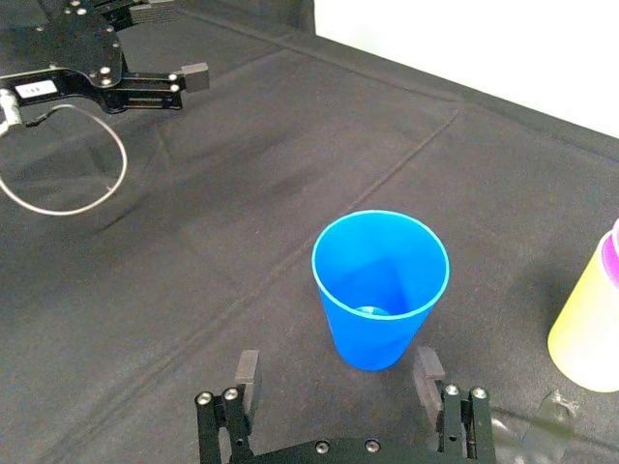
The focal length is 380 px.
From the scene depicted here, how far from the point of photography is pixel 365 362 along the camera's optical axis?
0.217 m

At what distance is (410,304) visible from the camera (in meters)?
0.223

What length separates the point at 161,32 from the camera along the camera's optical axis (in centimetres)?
58.8

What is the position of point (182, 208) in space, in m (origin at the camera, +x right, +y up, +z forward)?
(-0.113, 0.026, 0.329)

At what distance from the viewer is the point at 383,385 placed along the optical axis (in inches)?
8.75

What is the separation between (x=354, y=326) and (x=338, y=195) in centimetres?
17.3

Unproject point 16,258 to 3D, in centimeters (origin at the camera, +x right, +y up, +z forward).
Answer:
(-23.6, -1.6, 30.1)

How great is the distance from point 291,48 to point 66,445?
0.503 metres

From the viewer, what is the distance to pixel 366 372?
228 mm

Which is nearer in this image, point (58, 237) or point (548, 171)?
point (58, 237)

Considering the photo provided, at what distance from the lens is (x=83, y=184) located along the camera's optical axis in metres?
0.353

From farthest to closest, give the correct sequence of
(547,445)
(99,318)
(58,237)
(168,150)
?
(168,150) → (58,237) → (99,318) → (547,445)

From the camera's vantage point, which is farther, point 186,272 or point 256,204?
point 256,204

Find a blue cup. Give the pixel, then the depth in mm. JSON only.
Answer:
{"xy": [379, 290], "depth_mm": 241}

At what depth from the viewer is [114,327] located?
25.7 centimetres

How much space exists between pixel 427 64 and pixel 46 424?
2.356 feet

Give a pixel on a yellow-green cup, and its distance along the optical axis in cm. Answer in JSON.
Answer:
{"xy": [587, 334], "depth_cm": 19.0}

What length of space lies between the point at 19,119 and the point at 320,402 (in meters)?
0.255

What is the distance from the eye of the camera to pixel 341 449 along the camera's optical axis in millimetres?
120
